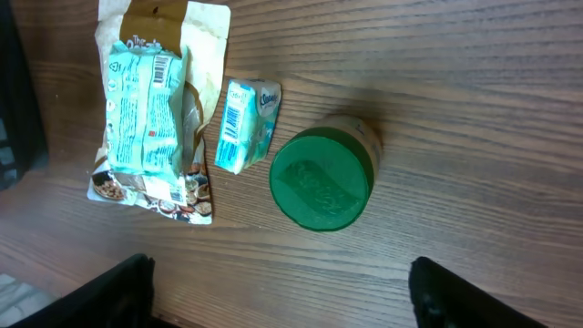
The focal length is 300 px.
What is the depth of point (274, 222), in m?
0.310
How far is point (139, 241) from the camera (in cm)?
40.5
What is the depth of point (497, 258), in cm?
23.8
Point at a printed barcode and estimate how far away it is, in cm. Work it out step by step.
Pixel: (160, 59)
Edge pixels: (160, 87), (161, 57)
Apparent span = √((161 − 160)² + (87 − 57)²) = 30 px
Real span ≈ 2.7 cm
Distance = focal length × real span ÷ apparent span = 300 × 2.7 ÷ 30 = 27.0 cm
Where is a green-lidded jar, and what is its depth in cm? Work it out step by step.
Pixel: (324, 167)
Edge pixels: (294, 137), (364, 207)
Apparent span = √((364 − 294)² + (207 − 137)²) = 99 px
Real span ≈ 6.0 cm
Distance = focal length × real span ÷ apparent span = 300 × 6.0 ÷ 99 = 18.2 cm
